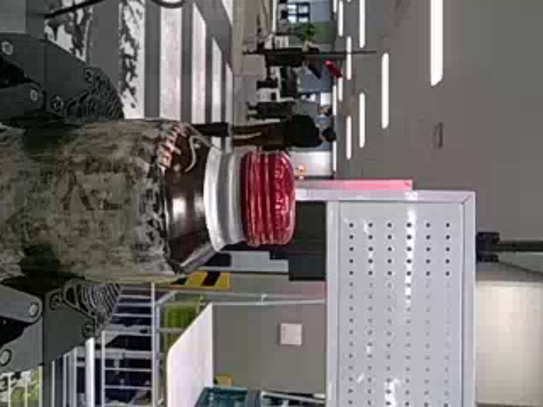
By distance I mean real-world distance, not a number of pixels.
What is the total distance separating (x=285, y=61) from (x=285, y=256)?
598.6cm

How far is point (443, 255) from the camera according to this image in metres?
0.49

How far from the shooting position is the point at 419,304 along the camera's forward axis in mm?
493

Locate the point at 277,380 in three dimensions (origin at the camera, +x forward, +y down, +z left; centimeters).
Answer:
(218.8, 105.7, -3.2)

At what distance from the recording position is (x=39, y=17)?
65.65 inches

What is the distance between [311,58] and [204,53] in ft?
8.08

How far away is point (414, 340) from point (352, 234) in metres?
0.16

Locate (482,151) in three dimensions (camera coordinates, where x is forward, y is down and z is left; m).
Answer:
(3.132, -0.433, -1.759)

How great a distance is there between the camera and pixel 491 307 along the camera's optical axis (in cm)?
207.4

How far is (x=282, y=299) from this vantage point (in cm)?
219.1

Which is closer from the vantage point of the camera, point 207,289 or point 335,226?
point 335,226

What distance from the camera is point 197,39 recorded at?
4249 millimetres

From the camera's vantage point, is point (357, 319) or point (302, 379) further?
point (302, 379)

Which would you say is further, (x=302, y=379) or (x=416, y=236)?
(x=302, y=379)

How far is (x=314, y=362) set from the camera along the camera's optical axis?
2.16 metres

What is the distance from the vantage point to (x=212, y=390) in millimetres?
1594

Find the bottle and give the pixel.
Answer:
(65, 199)

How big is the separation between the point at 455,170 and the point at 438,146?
21.79 inches
